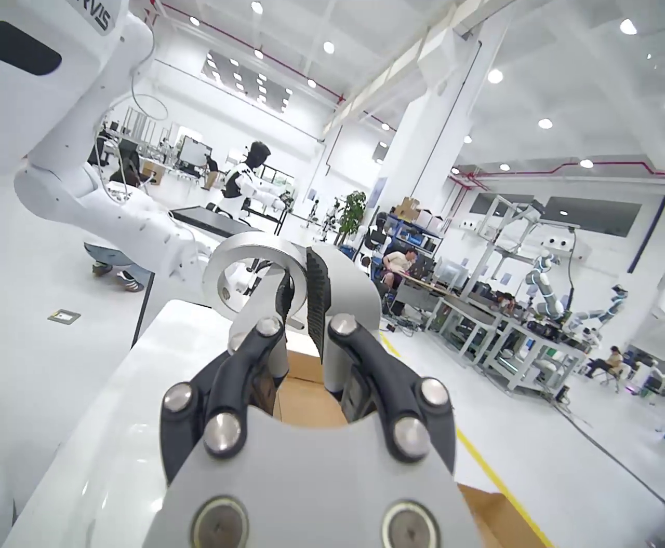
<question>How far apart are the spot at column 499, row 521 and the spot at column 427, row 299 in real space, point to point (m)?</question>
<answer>It's about 3.793 meters.</answer>
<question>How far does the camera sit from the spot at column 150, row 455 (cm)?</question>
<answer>Close to 32.9 centimeters.</answer>
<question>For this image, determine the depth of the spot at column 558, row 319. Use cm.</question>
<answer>287.9 centimeters, roughly.</answer>
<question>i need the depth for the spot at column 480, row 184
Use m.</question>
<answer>6.179 meters.</answer>
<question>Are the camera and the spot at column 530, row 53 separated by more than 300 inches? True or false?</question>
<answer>False</answer>
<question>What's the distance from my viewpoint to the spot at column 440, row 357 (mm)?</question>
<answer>Estimated at 3081 millimeters.</answer>
